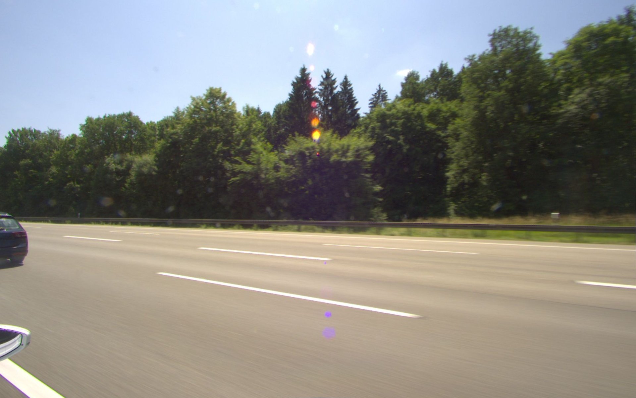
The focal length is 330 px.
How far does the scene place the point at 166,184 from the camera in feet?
144

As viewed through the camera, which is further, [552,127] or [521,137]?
[552,127]

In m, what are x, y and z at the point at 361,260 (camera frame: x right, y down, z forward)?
(1.31, 1.59, 9.77)

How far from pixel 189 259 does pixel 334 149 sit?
18967mm

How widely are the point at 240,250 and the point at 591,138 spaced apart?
27421 millimetres

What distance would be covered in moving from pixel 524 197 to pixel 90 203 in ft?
191

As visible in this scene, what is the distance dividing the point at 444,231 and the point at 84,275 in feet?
54.4

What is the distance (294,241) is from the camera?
15256mm

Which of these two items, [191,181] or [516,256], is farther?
[191,181]

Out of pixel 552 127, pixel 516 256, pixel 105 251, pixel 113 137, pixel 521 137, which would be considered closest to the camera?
pixel 516 256

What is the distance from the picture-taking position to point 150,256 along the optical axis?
1047 centimetres

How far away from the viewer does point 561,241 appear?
49.4ft

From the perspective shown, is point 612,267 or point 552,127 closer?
point 612,267

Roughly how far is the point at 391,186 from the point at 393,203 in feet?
8.88

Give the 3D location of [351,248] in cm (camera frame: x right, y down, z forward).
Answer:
(130, 163, 1275)

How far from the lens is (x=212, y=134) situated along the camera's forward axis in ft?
115

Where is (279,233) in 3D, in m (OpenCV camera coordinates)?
(-2.52, 1.77, 21.00)

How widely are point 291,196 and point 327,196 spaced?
3.73 meters

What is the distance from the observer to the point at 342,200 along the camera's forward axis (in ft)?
88.8

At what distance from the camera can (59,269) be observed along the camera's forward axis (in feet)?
26.9

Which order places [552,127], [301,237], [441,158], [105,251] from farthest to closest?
[441,158]
[552,127]
[301,237]
[105,251]

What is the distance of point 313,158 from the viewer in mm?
30029

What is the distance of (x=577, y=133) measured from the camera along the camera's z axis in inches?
1185
